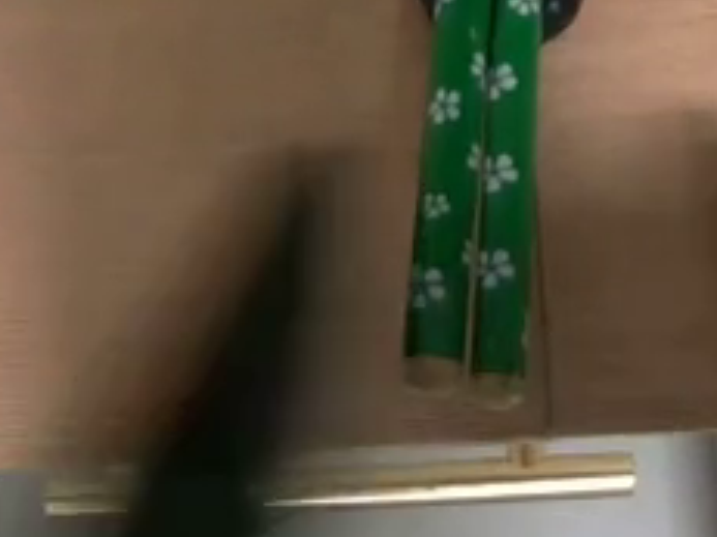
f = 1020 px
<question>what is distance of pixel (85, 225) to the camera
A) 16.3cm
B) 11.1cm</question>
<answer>A) 16.3cm</answer>
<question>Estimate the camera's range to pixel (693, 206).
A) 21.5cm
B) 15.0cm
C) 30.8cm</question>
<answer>B) 15.0cm</answer>
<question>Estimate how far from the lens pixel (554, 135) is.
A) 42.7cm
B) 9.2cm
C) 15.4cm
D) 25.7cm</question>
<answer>C) 15.4cm</answer>
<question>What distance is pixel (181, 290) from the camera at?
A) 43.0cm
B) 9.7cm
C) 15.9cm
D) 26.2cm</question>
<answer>C) 15.9cm</answer>
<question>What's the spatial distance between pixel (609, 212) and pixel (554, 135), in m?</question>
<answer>0.015m</answer>
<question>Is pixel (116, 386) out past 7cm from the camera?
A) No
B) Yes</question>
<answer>B) Yes</answer>
